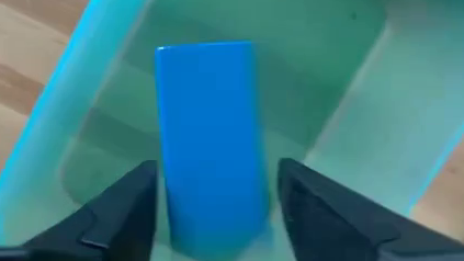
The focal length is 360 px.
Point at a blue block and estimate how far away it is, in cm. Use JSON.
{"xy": [207, 123], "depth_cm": 9.8}
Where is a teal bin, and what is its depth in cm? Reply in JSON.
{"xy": [104, 57], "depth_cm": 17.2}
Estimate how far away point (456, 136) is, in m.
0.12
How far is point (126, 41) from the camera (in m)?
0.17
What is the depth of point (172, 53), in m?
0.10
